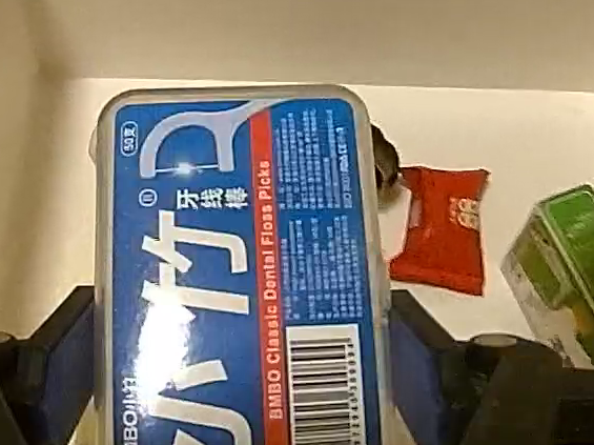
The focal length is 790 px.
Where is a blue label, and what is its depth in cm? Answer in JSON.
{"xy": [243, 308], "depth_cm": 13.3}
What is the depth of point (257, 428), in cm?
12.3
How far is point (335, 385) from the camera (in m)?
0.127
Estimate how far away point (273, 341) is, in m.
0.130
